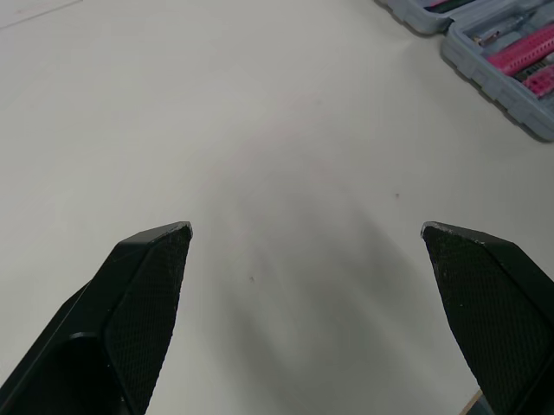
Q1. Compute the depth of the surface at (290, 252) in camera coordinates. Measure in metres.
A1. 0.189 m or so.

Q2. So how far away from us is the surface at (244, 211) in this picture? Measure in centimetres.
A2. About 19.8 cm from the camera.

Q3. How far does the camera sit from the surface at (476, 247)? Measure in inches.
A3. The camera is 3.0 in from the surface at (476, 247).

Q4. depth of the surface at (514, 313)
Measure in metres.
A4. Roughly 0.064 m.

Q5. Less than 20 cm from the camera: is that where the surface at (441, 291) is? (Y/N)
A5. Y

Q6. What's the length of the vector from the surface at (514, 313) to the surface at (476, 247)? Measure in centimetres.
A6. I'd say 1.7 cm.

